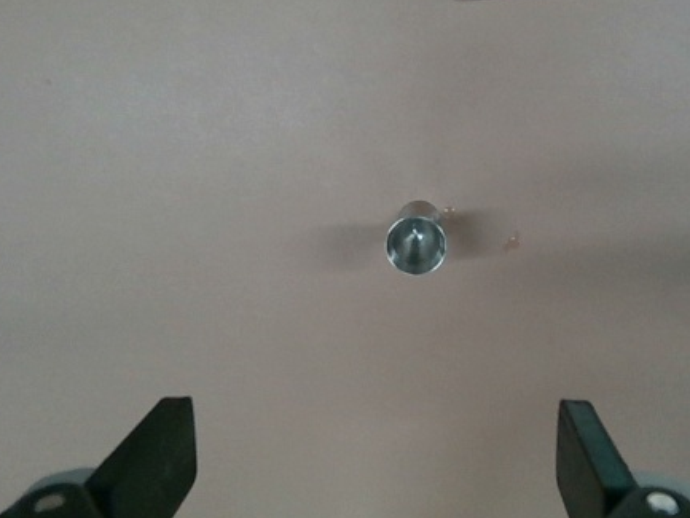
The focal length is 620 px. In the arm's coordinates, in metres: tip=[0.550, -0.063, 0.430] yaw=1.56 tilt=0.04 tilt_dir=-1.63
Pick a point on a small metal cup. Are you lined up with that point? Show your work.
Small metal cup: pixel (418, 244)
Where the gripper would land: (416, 247)
Offset right in the image ≈ 0.002 m
Offset up in the image ≈ 0.002 m
Image right, in the arm's axes = (cos(yaw), sin(yaw)) = (cos(1.56), sin(1.56)) = (0.011, 1.000)
Image up, in the arm's axes = (-sin(yaw), cos(yaw)) = (-1.000, 0.011)
Move = offset right × image right + offset up × image up = 0.002 × (0.011, 1.000) + 0.002 × (-1.000, 0.011) = (-0.002, 0.002) m
Goal = tip + move = (0.550, -0.063) + (-0.002, 0.002) = (0.548, -0.061) m
Distance to move = √((-0.002)² + 0.002²) = 0.003 m
Lined up (within 0.02 m)? 0.003 < 0.02, so yes
